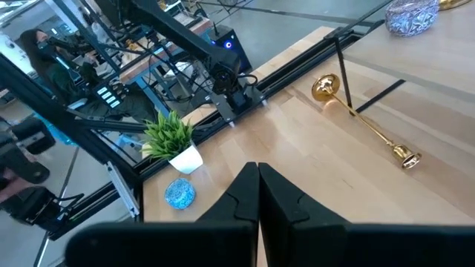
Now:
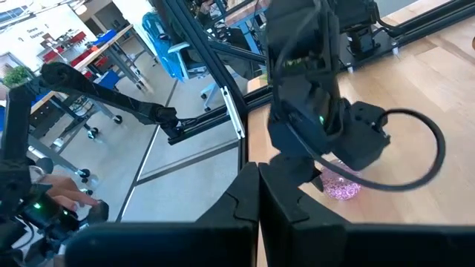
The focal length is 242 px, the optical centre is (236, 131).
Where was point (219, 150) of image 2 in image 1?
hidden
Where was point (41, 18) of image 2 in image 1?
out of view
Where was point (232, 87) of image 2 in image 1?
[117, 160]
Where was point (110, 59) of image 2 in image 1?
out of view
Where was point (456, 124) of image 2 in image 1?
[314, 168]
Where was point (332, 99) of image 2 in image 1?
moved
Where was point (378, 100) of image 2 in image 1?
[256, 151]
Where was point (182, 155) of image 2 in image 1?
hidden
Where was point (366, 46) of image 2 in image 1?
[239, 101]
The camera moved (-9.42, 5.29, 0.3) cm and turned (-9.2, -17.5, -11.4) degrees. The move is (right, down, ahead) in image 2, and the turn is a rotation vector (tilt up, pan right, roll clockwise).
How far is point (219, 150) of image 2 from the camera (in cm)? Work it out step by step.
Match in image 1: hidden, so can't triangulate
Estimated depth ≈ 213.7 cm
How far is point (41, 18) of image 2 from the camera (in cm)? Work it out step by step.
Match in image 1: out of view, so can't triangulate
Estimated depth ≈ 402.7 cm
